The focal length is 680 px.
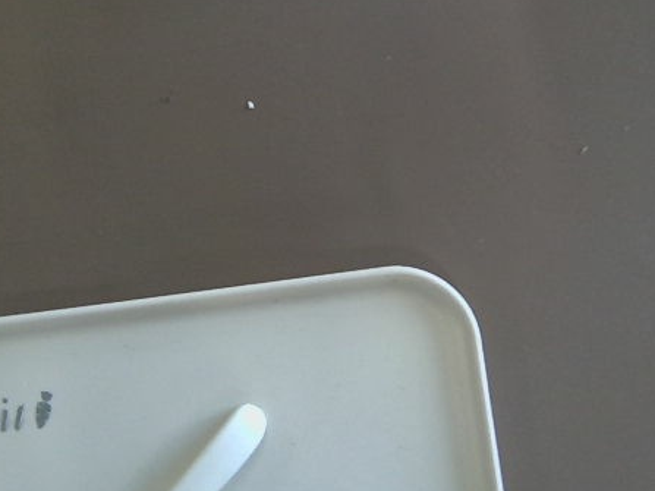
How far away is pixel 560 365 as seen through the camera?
29.6 centimetres

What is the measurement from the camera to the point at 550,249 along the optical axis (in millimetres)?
292

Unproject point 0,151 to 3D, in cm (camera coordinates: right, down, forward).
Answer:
(-14.6, -4.2, 29.9)

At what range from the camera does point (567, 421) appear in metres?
0.298

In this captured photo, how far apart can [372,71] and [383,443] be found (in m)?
0.162

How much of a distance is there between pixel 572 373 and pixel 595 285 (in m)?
0.039

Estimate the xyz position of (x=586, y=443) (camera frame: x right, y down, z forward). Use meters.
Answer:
(0.111, 0.085, 0.298)

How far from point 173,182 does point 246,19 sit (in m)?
0.078

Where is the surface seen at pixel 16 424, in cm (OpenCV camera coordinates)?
(-14.0, 8.1, 30.6)

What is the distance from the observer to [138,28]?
29.2cm

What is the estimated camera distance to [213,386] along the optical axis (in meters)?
0.302

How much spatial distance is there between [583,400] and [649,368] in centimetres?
3.1

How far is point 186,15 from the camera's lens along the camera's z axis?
0.952 ft

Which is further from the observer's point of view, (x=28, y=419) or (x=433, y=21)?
(x=28, y=419)

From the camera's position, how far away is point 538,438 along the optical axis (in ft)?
0.982

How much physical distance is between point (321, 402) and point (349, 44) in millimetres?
156

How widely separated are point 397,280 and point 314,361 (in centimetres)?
5.1

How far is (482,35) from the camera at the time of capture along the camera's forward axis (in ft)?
0.937

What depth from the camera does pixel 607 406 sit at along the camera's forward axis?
0.297 meters
